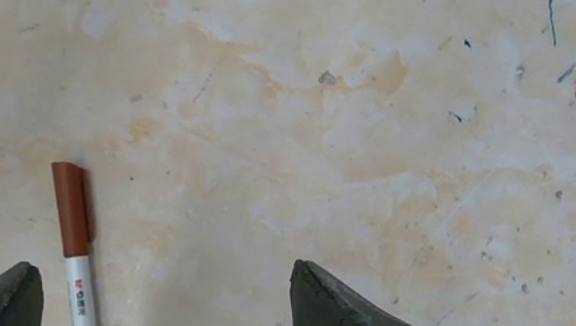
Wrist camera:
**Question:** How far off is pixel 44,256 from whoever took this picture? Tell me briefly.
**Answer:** Roughly 0.252 m.

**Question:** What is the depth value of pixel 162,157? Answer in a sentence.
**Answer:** The camera is 0.265 m from pixel 162,157.

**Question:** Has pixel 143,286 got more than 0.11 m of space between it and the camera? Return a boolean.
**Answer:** true

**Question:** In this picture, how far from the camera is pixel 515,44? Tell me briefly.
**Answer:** Maybe 0.291 m.

